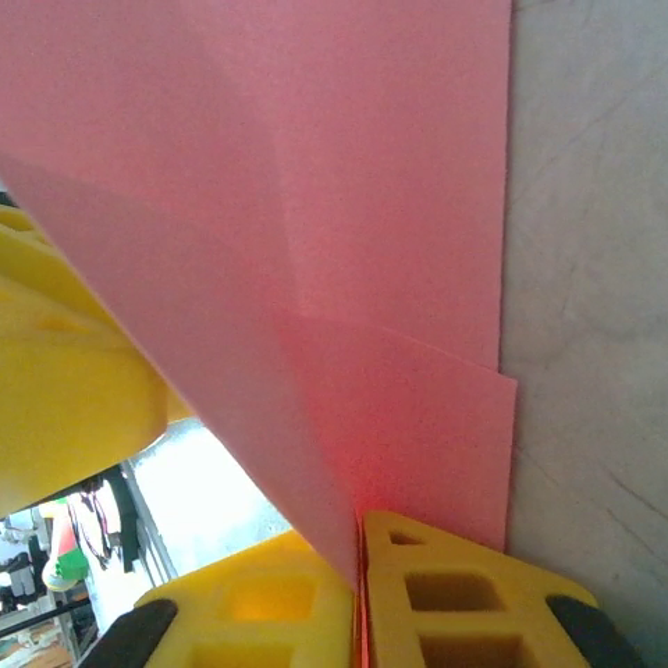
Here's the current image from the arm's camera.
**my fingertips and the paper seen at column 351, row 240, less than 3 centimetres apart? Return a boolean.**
False

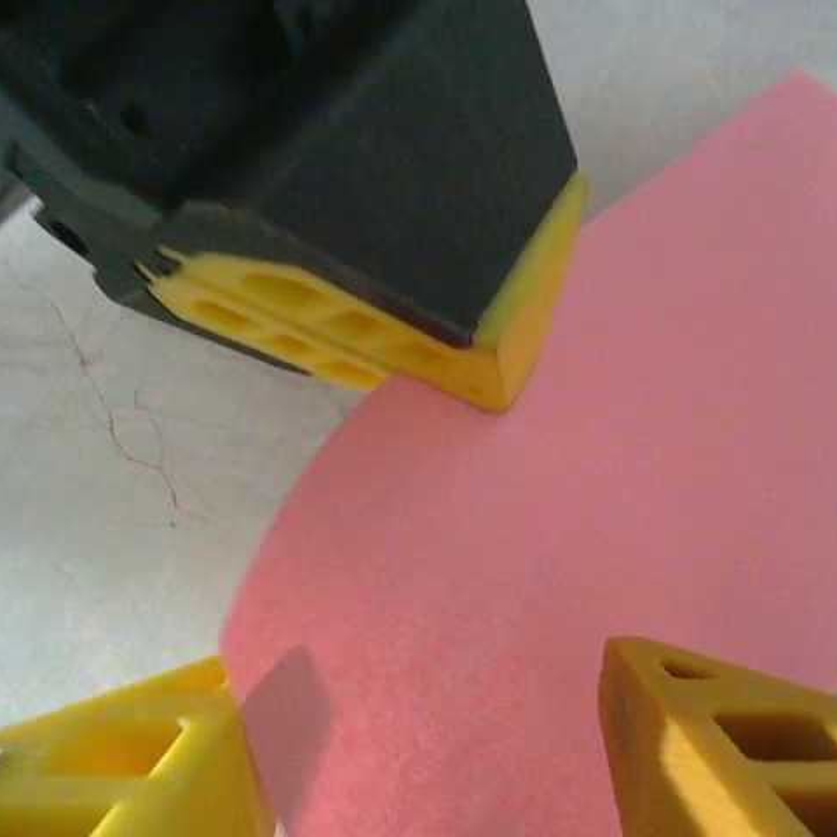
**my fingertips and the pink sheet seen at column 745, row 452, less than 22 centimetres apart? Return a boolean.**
True

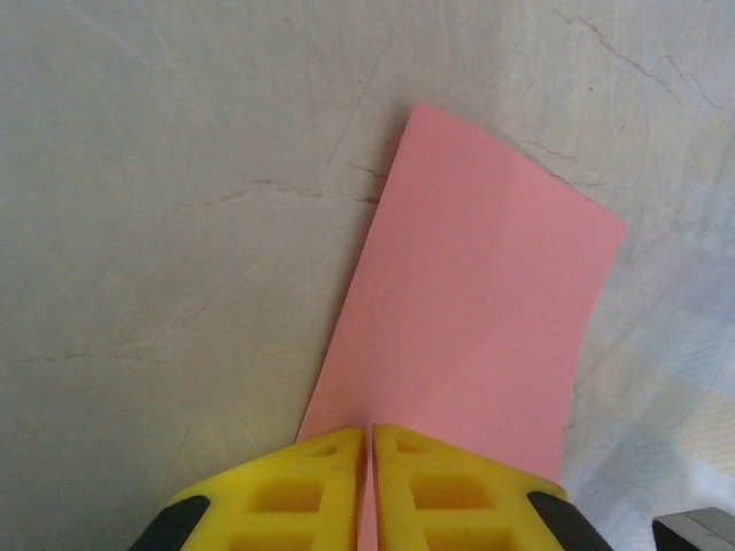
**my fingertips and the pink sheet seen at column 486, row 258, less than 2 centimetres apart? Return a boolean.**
False

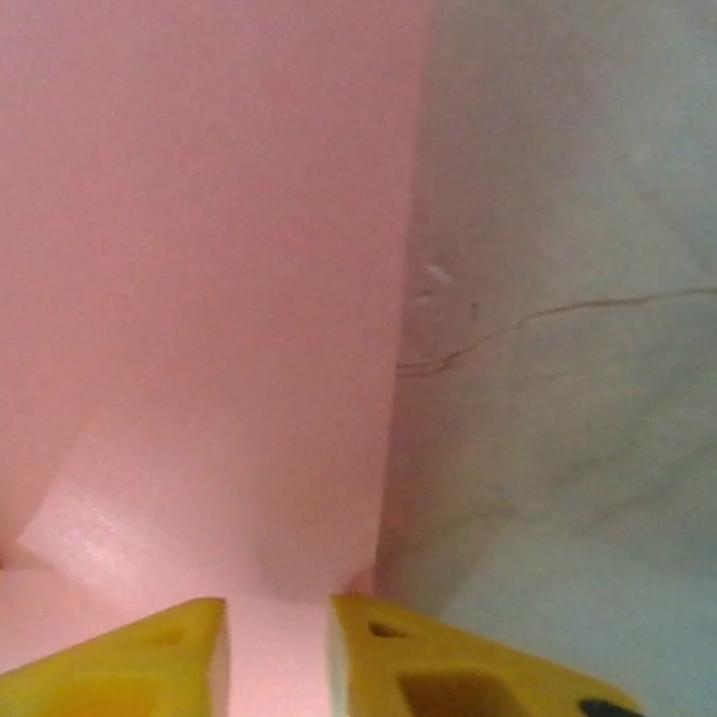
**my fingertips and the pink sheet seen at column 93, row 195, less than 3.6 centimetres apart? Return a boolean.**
False

